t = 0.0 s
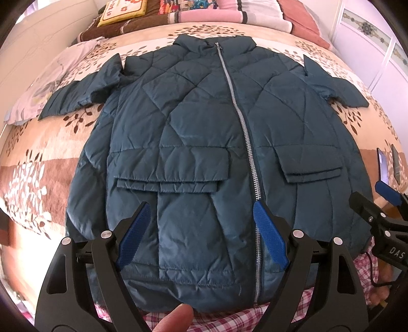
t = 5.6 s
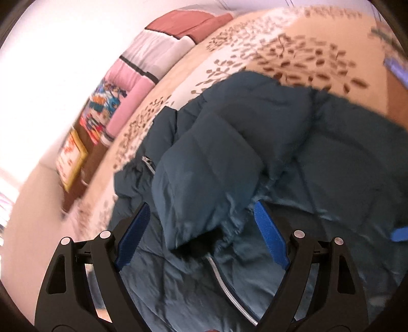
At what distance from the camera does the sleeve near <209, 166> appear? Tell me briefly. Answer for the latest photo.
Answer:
16.3 cm.
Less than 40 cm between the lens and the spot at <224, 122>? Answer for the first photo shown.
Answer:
yep
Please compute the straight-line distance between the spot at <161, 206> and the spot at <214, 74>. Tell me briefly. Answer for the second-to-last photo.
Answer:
approx 27.5 cm
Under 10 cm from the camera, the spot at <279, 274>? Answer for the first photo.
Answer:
nope
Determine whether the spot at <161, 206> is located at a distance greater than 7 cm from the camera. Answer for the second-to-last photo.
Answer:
yep
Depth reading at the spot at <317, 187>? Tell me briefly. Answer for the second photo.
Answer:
About 12.4 cm.
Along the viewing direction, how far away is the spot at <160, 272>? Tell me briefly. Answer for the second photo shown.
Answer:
Roughly 19.2 cm from the viewpoint.
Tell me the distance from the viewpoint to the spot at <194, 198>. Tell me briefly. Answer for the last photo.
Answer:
15.5 cm from the camera.
